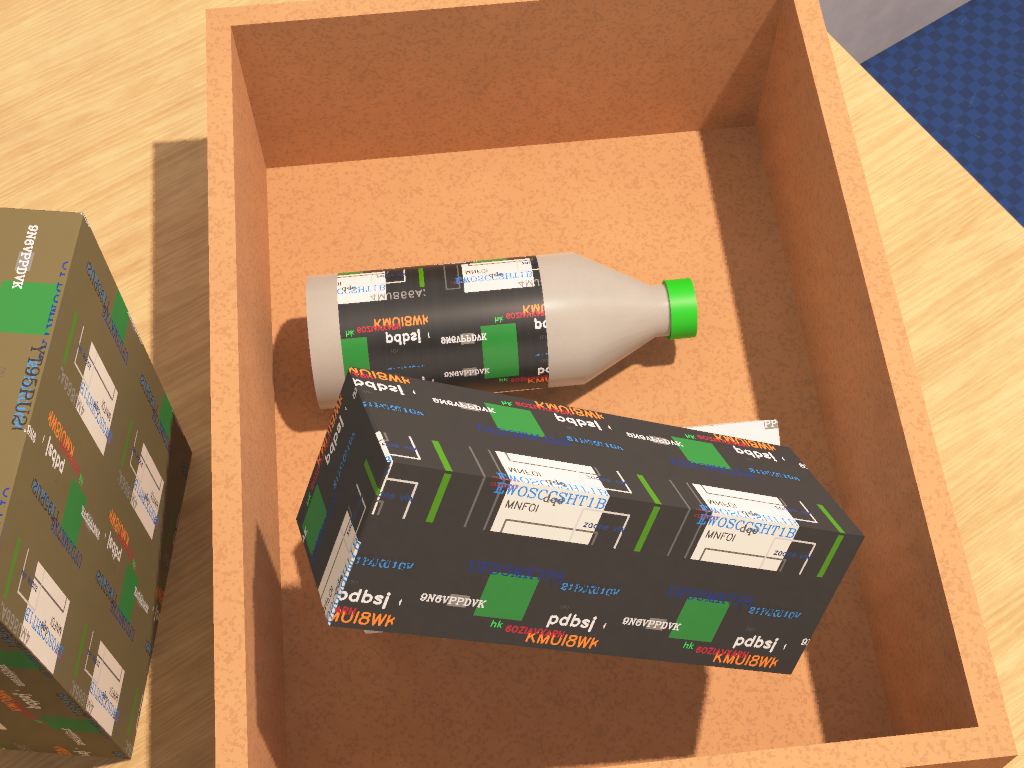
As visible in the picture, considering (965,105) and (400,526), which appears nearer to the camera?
(400,526)

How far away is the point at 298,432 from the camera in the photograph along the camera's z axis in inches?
29.65

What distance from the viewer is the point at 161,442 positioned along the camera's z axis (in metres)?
0.692

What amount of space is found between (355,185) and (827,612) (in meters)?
0.342

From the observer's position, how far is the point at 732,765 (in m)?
0.558

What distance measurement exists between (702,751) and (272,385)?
279mm

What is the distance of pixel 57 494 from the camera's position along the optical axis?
555mm

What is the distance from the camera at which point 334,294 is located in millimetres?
714

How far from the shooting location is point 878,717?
0.685m

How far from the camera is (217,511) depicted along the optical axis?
1.990ft

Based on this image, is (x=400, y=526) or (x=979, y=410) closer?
(x=400, y=526)

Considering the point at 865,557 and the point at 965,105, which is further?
the point at 965,105

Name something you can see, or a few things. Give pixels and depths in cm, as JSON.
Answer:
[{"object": "box", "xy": [566, 529], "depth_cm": 52.3}]

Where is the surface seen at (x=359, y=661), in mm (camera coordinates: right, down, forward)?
(-71, 130, 698)

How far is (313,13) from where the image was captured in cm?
73.0

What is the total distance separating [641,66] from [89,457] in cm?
36.5

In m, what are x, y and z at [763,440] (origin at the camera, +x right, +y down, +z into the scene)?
(0.110, 0.025, 0.650)

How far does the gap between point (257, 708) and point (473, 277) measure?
0.234 meters
